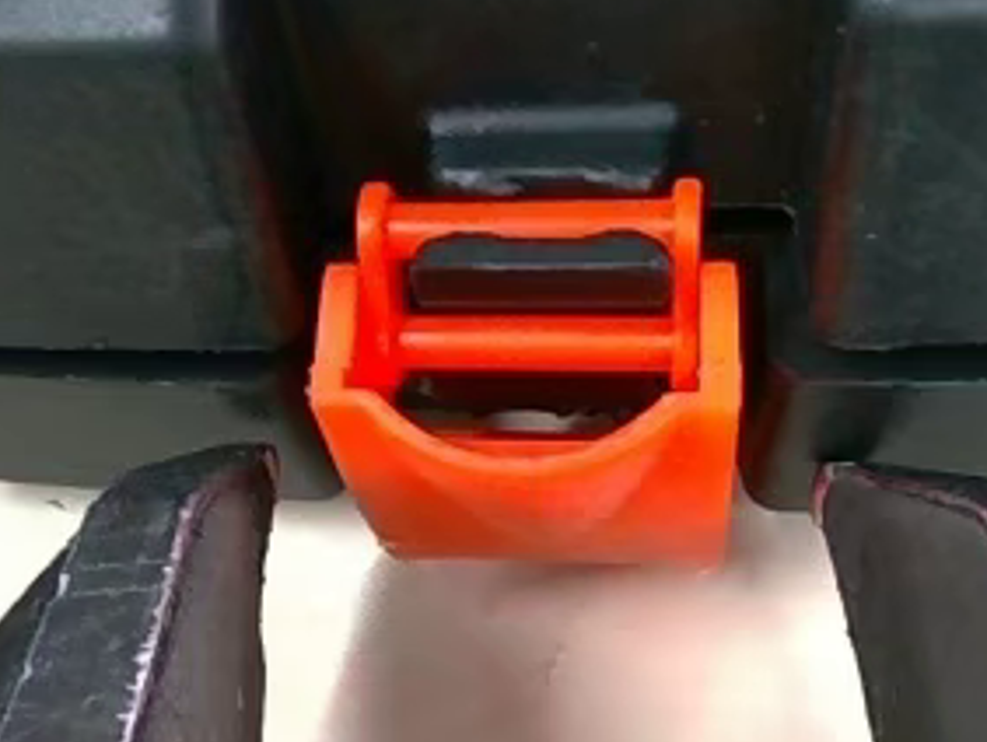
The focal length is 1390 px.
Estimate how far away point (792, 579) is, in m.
0.118
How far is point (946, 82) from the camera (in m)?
0.072
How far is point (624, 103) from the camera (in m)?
0.088
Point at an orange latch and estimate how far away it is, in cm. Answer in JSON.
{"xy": [631, 495], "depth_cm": 9.8}
